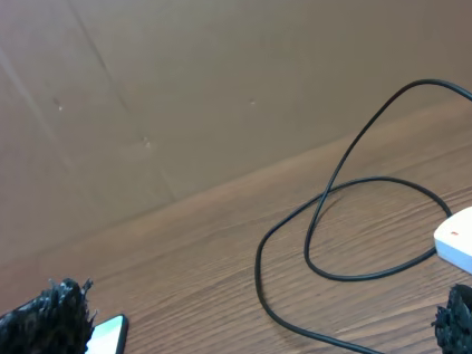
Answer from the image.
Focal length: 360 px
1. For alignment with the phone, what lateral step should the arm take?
Close to 17.3 cm left.
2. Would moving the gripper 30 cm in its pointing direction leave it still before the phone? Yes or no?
no
